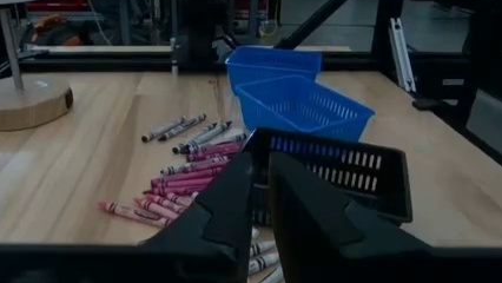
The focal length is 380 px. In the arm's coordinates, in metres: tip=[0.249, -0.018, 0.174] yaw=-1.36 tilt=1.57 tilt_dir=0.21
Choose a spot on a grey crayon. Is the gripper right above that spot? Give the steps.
Grey crayon: at (177, 130)
Where the gripper would land: below the picture
Offset right in the picture ≈ -0.079 m
Offset up in the picture ≈ 0.383 m
Picture right, in the arm's axes = (cos(yaw), sin(yaw)) = (cos(-1.36), sin(-1.36)) = (0.209, -0.978)
Picture up, in the arm's axes = (-sin(yaw), cos(yaw)) = (0.978, 0.209)
Move = offset right · picture right + offset up · picture up = -0.079 · (0.209, -0.978) + 0.383 · (0.978, 0.209) = (0.358, 0.157) m
New position = tip + move = (0.249, -0.018) + (0.358, 0.157) = (0.607, 0.139) m
Distance to move = √(0.358² + 0.157²) = 0.391 m
Lined up (within 0.02 m)? 0.391 ≥ 0.02, so no
